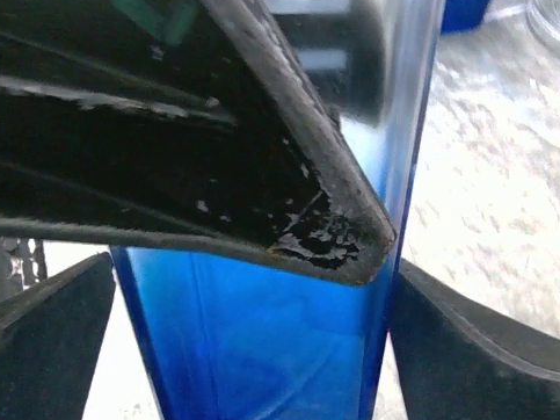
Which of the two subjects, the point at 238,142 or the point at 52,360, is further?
the point at 52,360

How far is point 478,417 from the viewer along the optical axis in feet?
0.272

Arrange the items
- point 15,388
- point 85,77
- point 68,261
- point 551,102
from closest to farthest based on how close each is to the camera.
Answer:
point 85,77 < point 15,388 < point 68,261 < point 551,102

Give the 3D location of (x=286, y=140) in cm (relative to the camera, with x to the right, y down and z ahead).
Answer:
(0.1, -1.0, 7.2)

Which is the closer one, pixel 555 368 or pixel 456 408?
pixel 555 368

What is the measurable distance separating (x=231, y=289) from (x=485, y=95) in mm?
313

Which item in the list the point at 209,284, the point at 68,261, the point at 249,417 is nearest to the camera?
the point at 209,284

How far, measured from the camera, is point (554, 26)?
1.253 ft

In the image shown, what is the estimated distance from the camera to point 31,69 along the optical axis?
2.59 inches

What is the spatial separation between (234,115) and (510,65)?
0.368 meters

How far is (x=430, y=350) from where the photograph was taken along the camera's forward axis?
0.107 metres

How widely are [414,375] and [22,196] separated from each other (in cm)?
9.2

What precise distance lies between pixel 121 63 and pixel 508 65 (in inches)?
14.81

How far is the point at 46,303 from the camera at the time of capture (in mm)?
105

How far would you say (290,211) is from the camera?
78 mm

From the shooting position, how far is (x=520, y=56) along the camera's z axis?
1.255 ft

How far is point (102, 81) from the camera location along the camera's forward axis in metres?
0.068

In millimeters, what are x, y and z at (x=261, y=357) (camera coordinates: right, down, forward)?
(-5, 37, 127)

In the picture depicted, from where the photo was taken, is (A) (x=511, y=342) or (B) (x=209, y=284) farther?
(B) (x=209, y=284)

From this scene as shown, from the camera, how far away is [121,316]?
0.979ft

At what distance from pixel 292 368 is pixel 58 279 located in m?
0.062

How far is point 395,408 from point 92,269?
0.201 meters

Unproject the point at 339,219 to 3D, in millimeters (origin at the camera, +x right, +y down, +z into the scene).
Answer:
(9, 2, 78)
